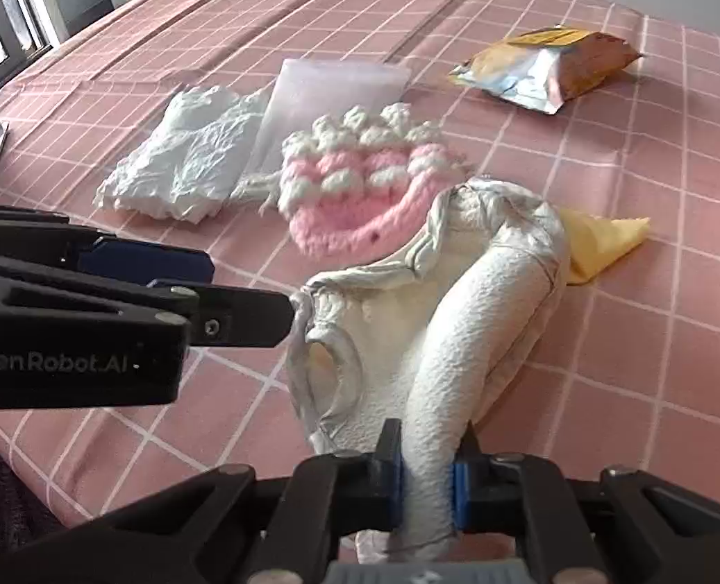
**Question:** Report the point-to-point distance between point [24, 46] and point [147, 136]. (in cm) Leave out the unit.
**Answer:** 266.5

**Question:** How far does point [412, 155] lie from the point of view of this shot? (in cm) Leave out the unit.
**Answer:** 23.6

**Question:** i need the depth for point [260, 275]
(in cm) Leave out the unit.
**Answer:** 26.0

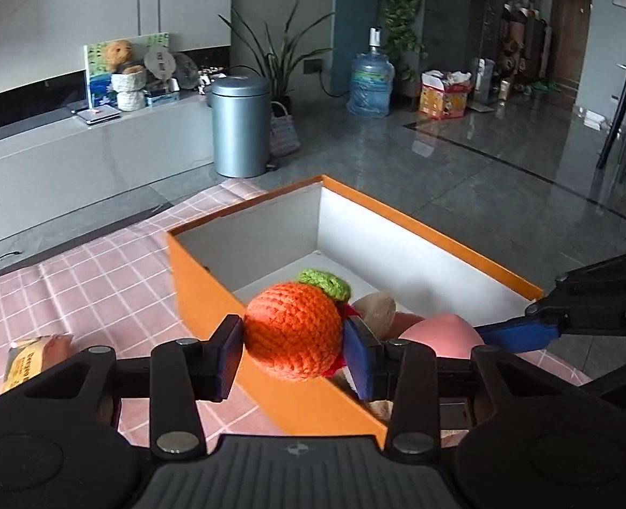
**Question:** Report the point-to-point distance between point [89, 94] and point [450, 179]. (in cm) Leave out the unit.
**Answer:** 165.1

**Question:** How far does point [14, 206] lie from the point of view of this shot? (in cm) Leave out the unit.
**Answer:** 115.8

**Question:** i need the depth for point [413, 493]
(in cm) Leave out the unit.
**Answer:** 5.2

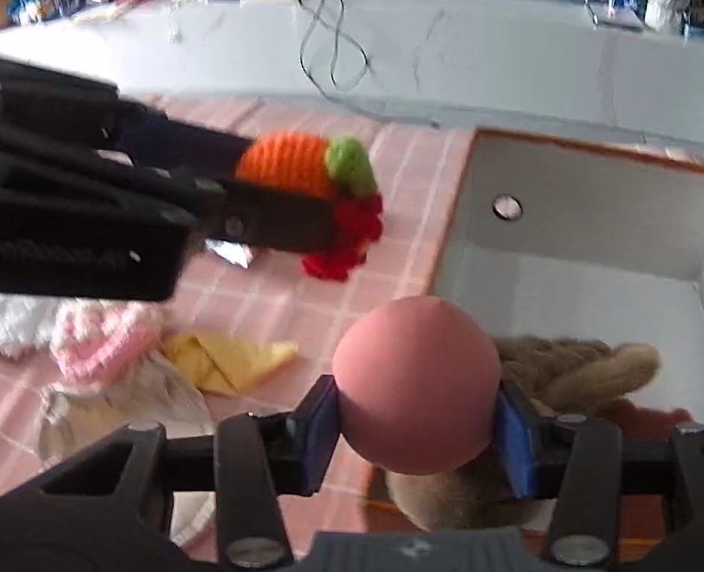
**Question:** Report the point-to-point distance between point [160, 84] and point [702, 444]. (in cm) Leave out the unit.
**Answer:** 203.7

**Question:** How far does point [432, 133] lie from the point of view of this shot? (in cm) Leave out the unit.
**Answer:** 63.1

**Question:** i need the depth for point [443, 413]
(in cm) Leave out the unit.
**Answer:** 12.0

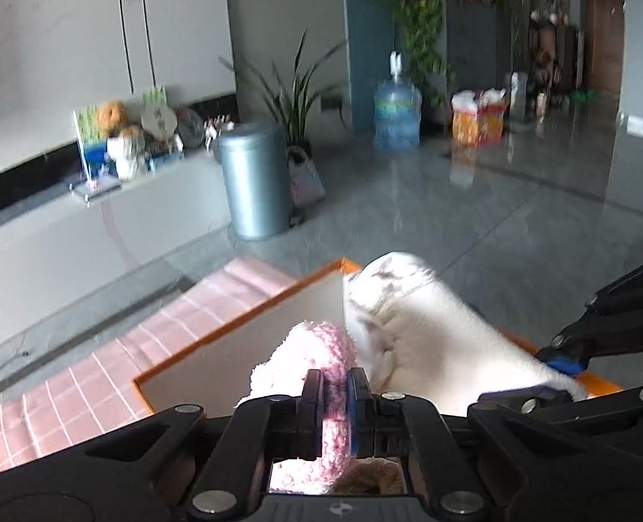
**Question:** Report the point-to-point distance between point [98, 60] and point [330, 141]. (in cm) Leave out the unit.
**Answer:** 137.7

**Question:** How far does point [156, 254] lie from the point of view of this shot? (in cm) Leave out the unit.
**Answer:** 149.4

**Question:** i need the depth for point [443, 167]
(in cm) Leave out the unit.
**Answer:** 213.5

